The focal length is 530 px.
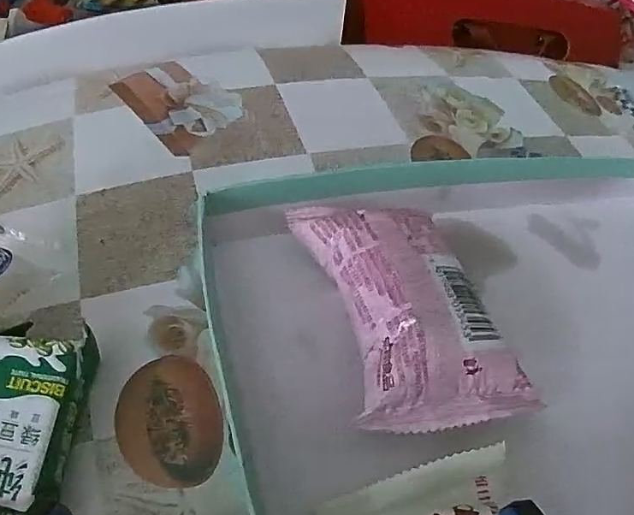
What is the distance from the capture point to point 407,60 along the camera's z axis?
1.158 feet

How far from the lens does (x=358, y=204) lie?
233 mm

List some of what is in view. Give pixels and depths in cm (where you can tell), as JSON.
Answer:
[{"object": "shallow teal-rimmed tray", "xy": [241, 419]}, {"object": "pink packet", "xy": [412, 317], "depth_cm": 16.1}, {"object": "green biscuit pack", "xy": [19, 419], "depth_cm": 14.4}, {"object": "white board", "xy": [111, 53], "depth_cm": 32.9}]

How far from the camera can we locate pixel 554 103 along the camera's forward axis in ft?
1.147

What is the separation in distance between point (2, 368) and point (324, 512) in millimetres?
119

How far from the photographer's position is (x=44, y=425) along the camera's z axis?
0.470 ft

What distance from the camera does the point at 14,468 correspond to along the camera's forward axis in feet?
0.436

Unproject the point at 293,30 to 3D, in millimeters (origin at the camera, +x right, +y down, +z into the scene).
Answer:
(-14, -170, 365)

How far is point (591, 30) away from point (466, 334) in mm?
505

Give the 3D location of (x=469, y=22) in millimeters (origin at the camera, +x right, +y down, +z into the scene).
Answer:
(144, -228, 453)

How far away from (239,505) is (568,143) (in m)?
0.300

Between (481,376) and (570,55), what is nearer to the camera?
(481,376)

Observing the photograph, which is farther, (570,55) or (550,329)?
(570,55)

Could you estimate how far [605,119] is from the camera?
1.152 ft

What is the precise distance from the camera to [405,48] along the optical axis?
36.7cm

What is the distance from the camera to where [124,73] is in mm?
311

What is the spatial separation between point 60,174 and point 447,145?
21.3cm

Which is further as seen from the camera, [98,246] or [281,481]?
[98,246]
